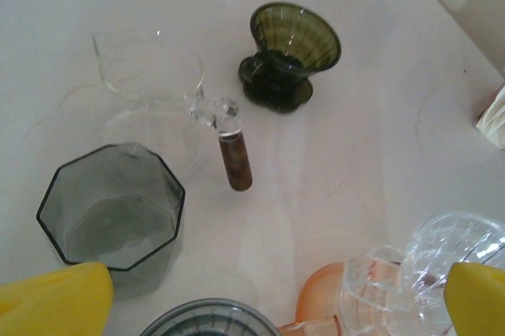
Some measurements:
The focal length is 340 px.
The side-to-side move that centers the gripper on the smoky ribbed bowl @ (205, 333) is 4.7 cm left.
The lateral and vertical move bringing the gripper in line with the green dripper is 1.6 cm right and 2.1 cm up.
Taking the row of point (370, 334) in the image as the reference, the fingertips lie above it.
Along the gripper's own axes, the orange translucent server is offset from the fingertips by 3.7 cm right, 13.6 cm down and 9.4 cm forward.
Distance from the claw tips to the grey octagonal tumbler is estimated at 24.4 cm.
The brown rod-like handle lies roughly 19.1 cm from the fingertips.
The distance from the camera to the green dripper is 40.5 cm.
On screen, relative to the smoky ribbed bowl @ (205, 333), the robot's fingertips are higher.
